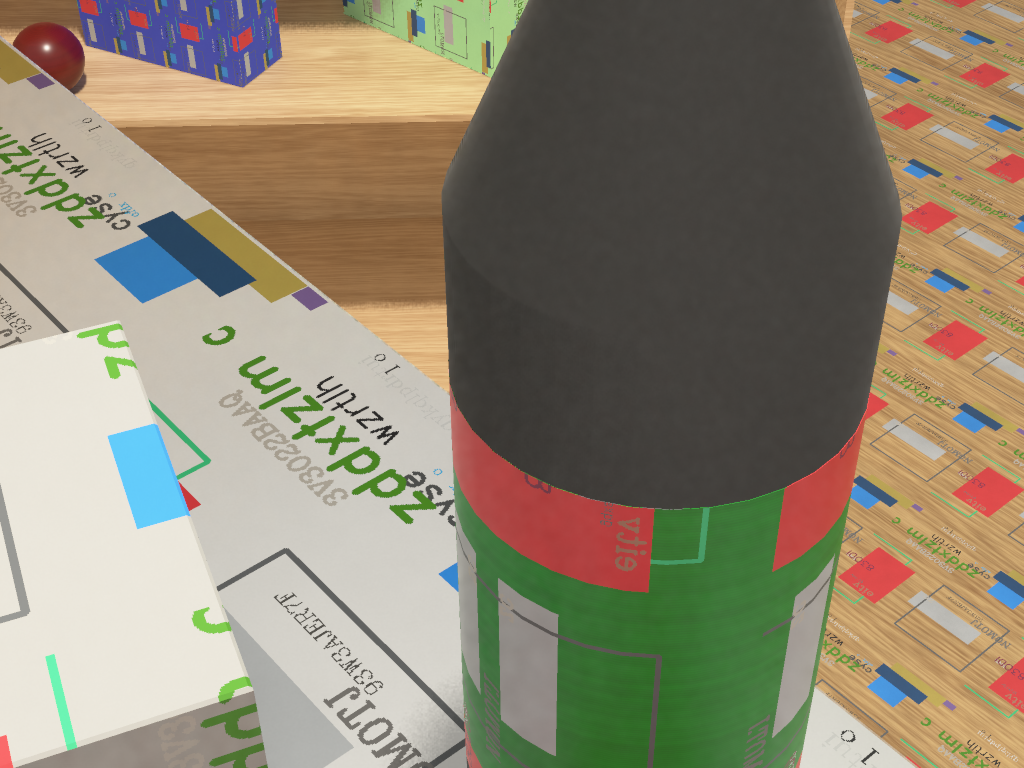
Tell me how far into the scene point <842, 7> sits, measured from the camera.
115.9 centimetres
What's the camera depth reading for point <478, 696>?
31.5 centimetres
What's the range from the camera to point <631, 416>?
23.8 centimetres
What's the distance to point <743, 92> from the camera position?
21.7 centimetres
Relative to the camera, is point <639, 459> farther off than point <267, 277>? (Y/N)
N
